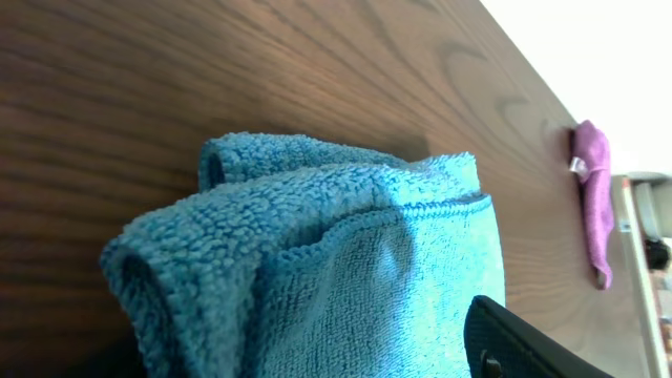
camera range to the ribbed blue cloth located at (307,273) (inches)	3.0
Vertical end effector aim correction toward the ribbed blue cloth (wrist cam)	up
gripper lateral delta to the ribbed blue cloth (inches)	left by 0.2
